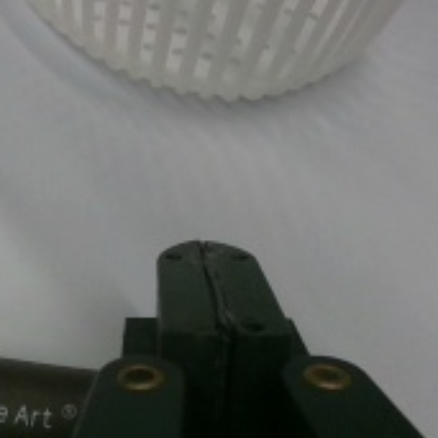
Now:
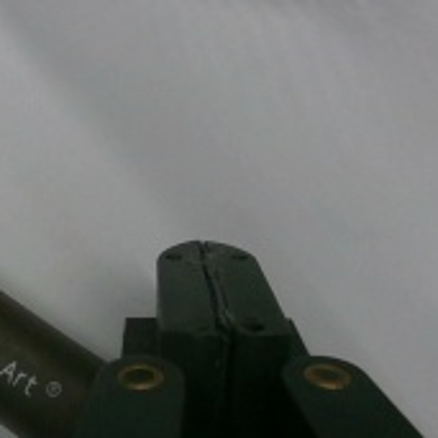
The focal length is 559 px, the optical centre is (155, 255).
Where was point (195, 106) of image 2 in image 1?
[161, 245]
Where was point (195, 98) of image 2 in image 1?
[161, 236]
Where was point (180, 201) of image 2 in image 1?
hidden
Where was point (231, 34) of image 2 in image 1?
[197, 167]
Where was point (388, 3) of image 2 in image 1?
[353, 127]
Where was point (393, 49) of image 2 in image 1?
[360, 174]
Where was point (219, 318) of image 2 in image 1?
on the gripper
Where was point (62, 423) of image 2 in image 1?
on the gripper
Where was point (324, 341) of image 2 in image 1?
out of view
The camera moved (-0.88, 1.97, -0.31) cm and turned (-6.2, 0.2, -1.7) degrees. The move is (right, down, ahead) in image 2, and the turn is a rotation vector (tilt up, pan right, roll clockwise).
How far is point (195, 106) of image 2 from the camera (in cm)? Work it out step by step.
In image 1: (161, 245)
Lens distortion: small
Without the rotation = (161, 245) rotated by (6.2, -0.2, 1.7) degrees = (160, 184)
Disparity in y = 184 - 106 = 78 px
Pixels from centre = 184 - 255 = -71 px
Depth = (focal length * move down - pixels from centre * move ahead) / disparity = (559 * 1.97 - (-71) * (-0.31)) / 78 = (1101.23 - 22.01) / 78 = 1079.22 / 78 = 13.8 cm
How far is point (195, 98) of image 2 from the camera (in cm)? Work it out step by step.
In image 1: (161, 236)
Lens distortion: small
Without the rotation = (161, 236) rotated by (6.2, -0.2, 1.7) degrees = (161, 175)
Disparity in y = 175 - 98 = 77 px
Pixels from centre = 175 - 255 = -80 px
Depth = (focal length * move down - pixels from centre * move ahead) / disparity = (559 * 1.97 - (-80) * (-0.31)) / 77 = (1101.23 - 24.8) / 77 = 1076.43 / 77 = 14.0 cm
